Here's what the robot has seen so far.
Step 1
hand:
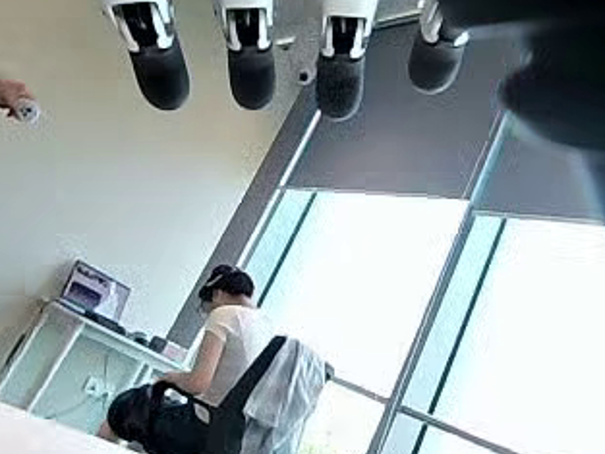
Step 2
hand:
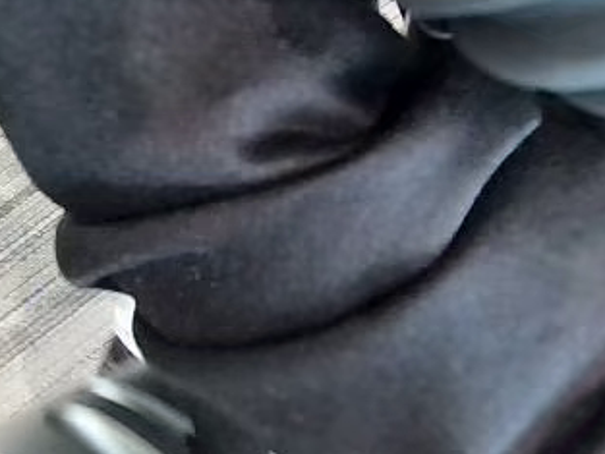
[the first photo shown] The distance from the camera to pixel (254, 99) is 8.1 inches.
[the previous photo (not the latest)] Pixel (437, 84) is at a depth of 7.8 inches.
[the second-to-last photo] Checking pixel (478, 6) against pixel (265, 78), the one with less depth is pixel (478, 6).
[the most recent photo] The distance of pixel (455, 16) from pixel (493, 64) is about 0.3 inches.
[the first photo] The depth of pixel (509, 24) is 2.6 inches.
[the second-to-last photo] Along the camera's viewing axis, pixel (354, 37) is 6.9 inches out.
